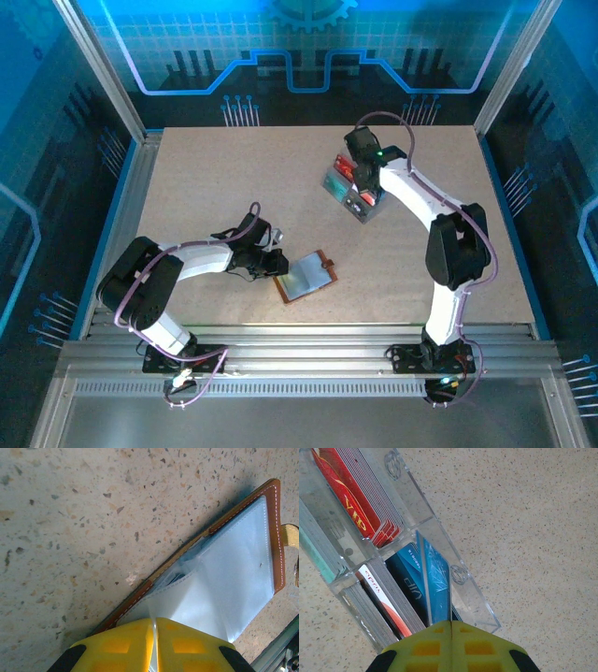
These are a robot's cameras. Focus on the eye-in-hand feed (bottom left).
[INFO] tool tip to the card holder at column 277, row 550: 11.0 cm
